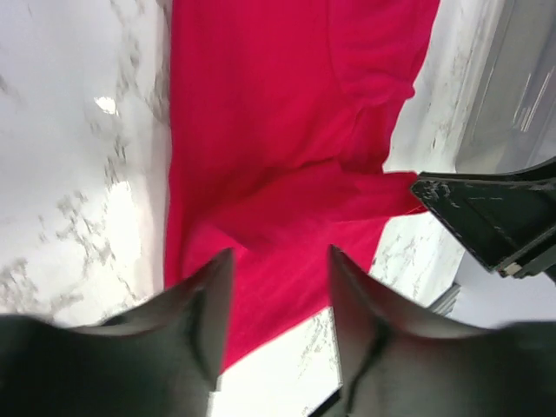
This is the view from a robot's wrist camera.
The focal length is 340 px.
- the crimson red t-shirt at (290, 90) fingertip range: 106 mm
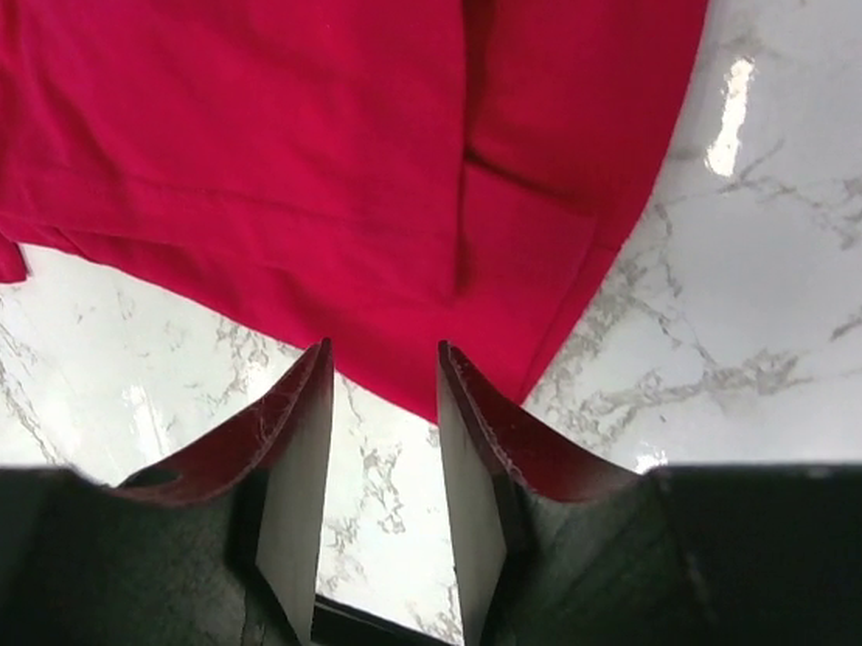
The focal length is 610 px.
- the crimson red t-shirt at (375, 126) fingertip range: 62 mm
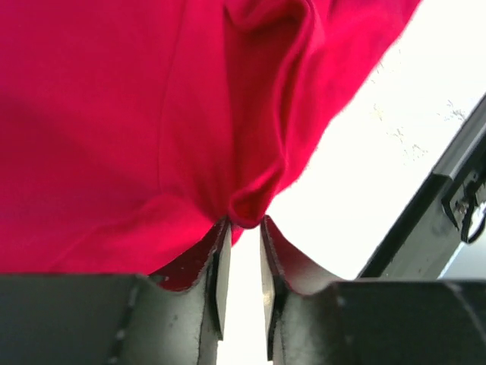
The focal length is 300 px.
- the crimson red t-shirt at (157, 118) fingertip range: 66 mm
